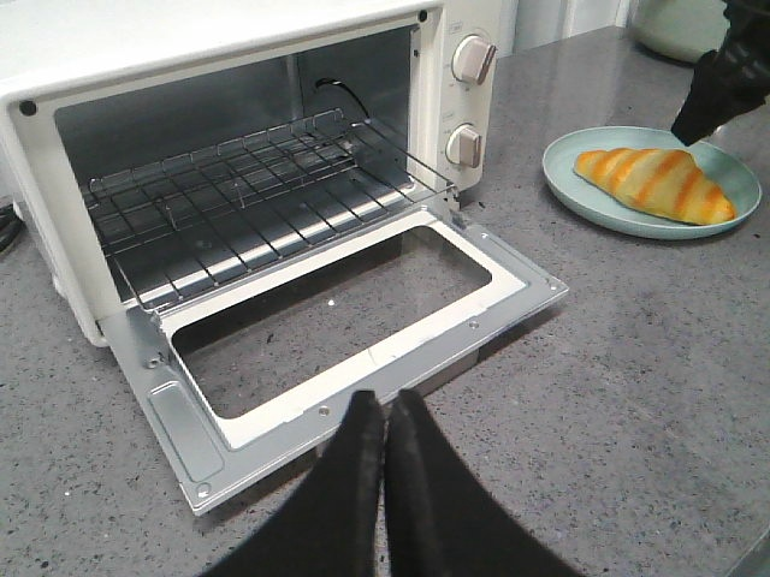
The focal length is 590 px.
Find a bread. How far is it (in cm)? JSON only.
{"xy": [656, 180], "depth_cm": 54.6}
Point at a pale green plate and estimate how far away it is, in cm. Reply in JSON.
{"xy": [581, 197], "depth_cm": 58.6}
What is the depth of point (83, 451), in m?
0.36
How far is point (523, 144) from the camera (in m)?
0.68
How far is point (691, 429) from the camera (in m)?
0.38
